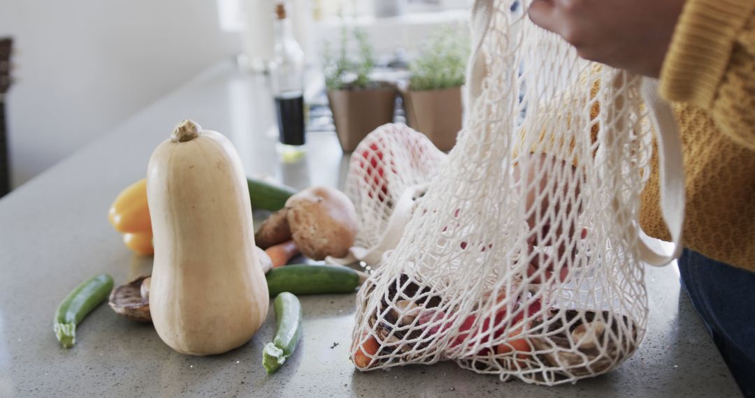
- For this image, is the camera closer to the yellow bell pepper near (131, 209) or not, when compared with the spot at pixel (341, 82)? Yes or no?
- yes
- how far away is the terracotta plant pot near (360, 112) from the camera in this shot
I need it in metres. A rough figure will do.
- 1.84 metres
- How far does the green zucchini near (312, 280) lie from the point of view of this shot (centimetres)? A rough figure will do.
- 135 centimetres
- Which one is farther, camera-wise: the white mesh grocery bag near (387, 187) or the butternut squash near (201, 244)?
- the white mesh grocery bag
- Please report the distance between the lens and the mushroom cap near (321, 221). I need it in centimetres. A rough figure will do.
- 141 centimetres
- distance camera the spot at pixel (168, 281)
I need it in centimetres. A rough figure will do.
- 121 centimetres
